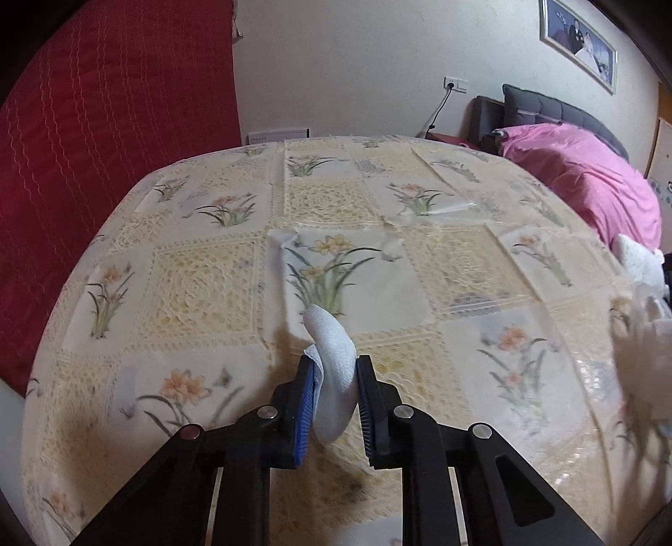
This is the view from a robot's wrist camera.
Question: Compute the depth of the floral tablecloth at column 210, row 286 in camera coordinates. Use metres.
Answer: Depth: 0.167 m.

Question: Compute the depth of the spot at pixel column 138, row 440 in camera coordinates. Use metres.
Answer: Depth: 0.094 m.

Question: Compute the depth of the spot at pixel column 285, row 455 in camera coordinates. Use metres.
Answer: Depth: 0.062 m.

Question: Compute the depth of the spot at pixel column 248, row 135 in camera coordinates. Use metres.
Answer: Depth: 1.377 m.

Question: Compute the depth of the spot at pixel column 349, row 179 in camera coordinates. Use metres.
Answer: Depth: 0.272 m.

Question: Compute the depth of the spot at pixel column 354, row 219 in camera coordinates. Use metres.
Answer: Depth: 0.218 m.

